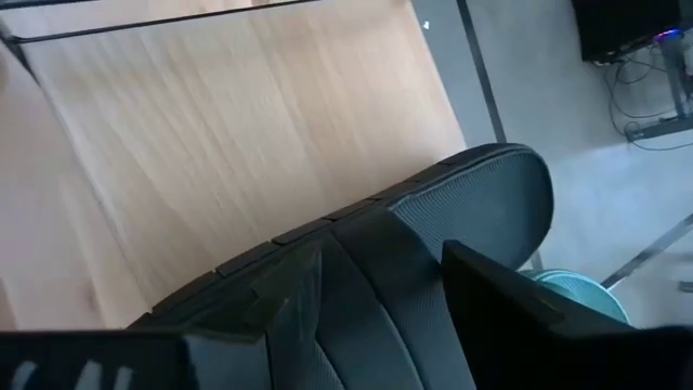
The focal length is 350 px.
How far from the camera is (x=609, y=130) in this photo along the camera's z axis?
7.470ft

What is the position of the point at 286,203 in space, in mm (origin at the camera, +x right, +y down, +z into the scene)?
(-61, 7, 316)

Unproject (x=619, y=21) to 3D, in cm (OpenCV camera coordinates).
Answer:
(157.4, -103.2, 205.0)

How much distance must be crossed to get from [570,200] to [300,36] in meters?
2.141

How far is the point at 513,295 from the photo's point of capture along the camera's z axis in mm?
70

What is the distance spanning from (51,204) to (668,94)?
320.0 centimetres

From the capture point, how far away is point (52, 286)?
9.20 inches

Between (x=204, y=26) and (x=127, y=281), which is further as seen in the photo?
(x=204, y=26)

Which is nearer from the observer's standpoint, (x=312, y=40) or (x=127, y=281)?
(x=127, y=281)

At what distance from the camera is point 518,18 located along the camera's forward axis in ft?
6.392

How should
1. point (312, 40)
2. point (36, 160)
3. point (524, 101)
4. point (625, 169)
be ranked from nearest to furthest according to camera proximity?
point (36, 160) < point (312, 40) < point (524, 101) < point (625, 169)

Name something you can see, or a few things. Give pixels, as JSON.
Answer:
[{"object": "black slide", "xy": [433, 249]}]

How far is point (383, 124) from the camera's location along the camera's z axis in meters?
0.376

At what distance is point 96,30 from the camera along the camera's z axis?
0.266 meters

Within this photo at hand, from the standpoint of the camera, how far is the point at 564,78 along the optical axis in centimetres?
210.0

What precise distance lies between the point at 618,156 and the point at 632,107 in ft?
1.417

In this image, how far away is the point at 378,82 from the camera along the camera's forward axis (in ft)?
1.235

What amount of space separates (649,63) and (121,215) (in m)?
3.178
